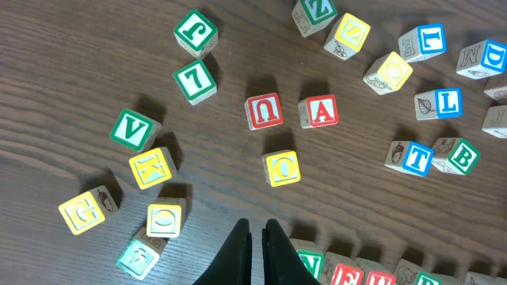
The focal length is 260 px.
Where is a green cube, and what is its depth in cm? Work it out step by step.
Location: (192, 76)
Edges: (182, 90), (210, 74)
Size in pixels = √((210 − 182)² + (90 − 74)²) = 32 px
Physical size ≈ 2.9 cm
Distance = focal length × physical size / size in pixels = 260 × 2.9 / 32 = 23.6 cm
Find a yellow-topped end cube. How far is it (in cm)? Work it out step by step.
Location: (168, 208)
Edges: (147, 217), (184, 217)
Size in pixels = 184 − 147 = 37 px
Physical size ≈ 3.3 cm
Distance = focal length × physical size / size in pixels = 260 × 3.3 / 37 = 23.2 cm
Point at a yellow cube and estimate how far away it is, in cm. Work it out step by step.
Location: (280, 163)
Edges: (264, 171), (298, 164)
Size in pixels = √((298 − 264)² + (171 − 164)²) = 35 px
Physical size ≈ 3.3 cm
Distance = focal length × physical size / size in pixels = 260 × 3.3 / 35 = 24.5 cm
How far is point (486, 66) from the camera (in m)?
0.274
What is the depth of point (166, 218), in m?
0.234
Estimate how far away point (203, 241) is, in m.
0.268
